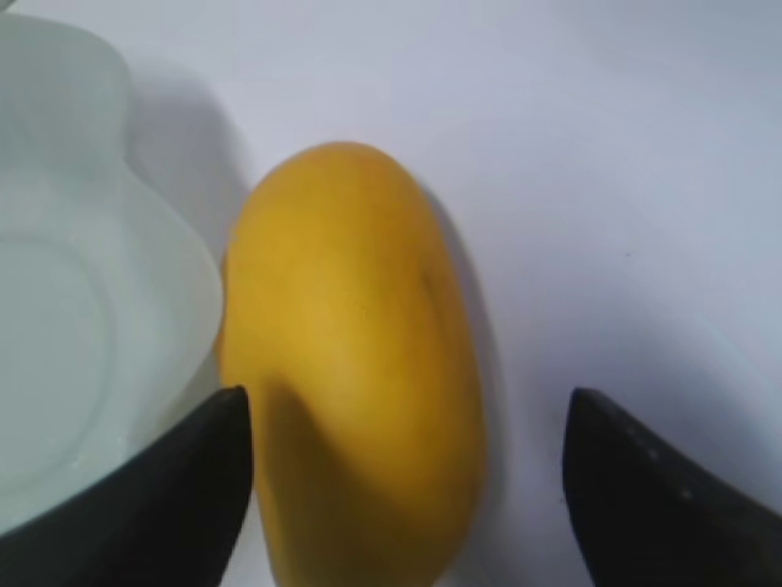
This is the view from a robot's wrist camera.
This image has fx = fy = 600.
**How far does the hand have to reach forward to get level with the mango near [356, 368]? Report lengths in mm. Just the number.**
12

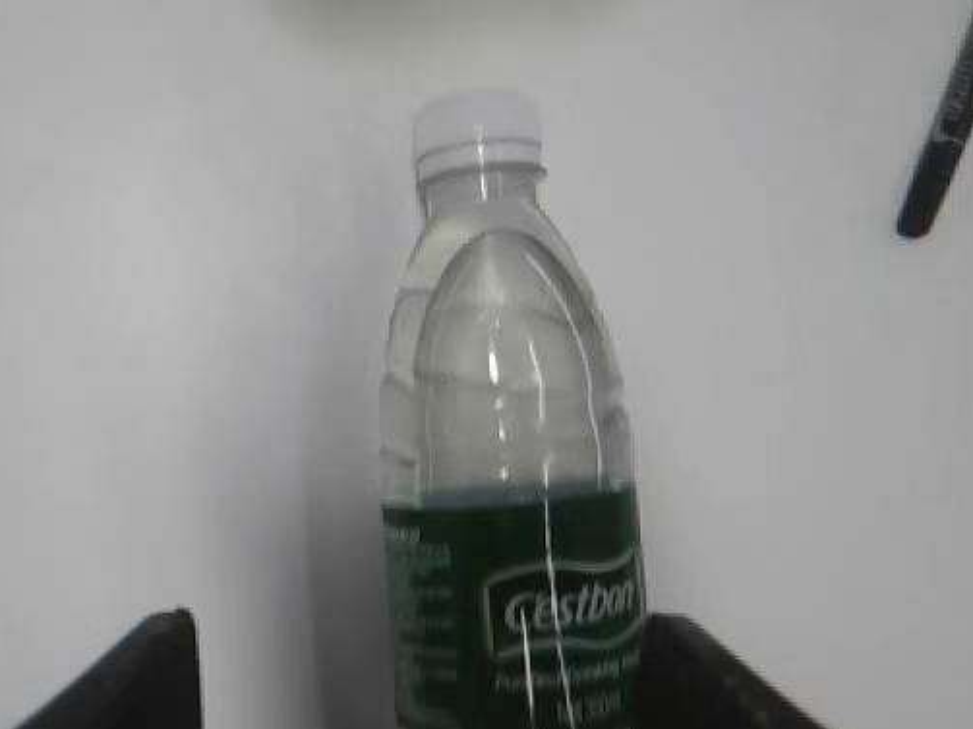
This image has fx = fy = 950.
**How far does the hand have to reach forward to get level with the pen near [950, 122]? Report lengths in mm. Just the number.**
178

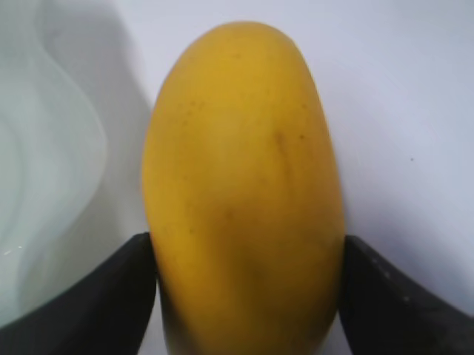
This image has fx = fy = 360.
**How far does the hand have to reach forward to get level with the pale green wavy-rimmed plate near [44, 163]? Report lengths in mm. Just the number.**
55

